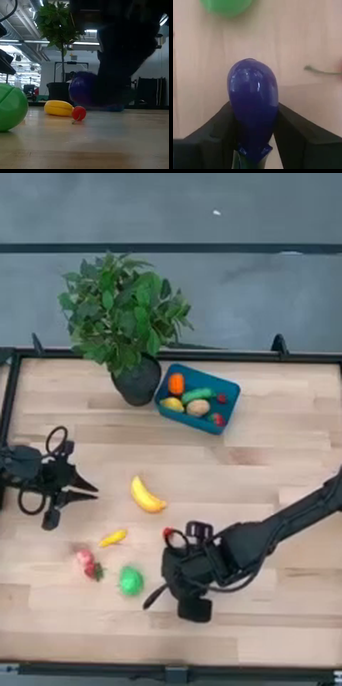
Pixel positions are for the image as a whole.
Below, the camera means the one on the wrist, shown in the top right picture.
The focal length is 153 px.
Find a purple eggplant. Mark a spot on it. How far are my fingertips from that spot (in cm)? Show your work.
Where the fingertips would meet: at (255, 109), depth ~ 10.9 cm
Purple eggplant: at (253, 101), depth ~ 8.2 cm
Ahead = object depth - fingertip depth = 8.2 - 10.9 = -2.7 cm
Right of the fingertips ~ -0.4 cm
Down from the fingertips ~ -0.9 cm
Distance = sqrt(ahead**2 + right**2 + down**2) = sqrt((-2.7)**2 + (-0.4)**2 + (-0.9)**2) = 2.9 cm
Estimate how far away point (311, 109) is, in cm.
13.2
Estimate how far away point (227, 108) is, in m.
0.086
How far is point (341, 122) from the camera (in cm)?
13.0
